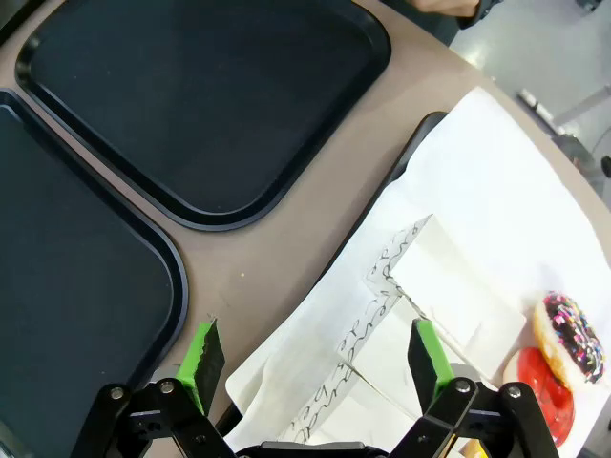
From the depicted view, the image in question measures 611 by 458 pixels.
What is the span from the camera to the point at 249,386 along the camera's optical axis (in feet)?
0.665

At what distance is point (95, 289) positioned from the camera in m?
0.234

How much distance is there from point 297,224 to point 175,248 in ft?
0.312

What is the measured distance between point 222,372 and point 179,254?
0.311 ft

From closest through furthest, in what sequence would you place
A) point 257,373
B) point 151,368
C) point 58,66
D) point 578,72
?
1. point 257,373
2. point 151,368
3. point 58,66
4. point 578,72

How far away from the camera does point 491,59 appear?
42.47 inches

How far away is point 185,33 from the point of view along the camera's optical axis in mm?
280

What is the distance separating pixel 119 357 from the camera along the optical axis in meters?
0.228

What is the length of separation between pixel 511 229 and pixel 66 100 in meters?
0.423

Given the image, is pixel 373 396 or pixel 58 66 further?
pixel 58 66

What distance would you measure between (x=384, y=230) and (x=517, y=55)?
4.627 feet

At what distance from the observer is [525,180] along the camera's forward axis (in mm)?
261

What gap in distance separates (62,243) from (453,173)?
0.327 metres

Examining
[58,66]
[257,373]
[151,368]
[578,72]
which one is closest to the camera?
[257,373]

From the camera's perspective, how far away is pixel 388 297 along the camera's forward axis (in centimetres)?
22.9

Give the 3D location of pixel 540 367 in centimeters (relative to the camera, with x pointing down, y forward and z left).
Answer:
(10.7, 22.1, -19.1)

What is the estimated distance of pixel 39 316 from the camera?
22.3 centimetres

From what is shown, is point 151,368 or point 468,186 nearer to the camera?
point 151,368

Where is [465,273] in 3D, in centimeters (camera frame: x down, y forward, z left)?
(2.8, 23.9, -11.9)

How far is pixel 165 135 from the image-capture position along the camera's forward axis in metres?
0.261

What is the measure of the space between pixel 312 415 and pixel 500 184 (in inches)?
9.32

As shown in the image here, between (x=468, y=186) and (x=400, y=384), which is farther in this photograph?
(x=468, y=186)

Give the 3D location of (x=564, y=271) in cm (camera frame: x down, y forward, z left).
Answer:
(3.4, 26.3, -24.6)
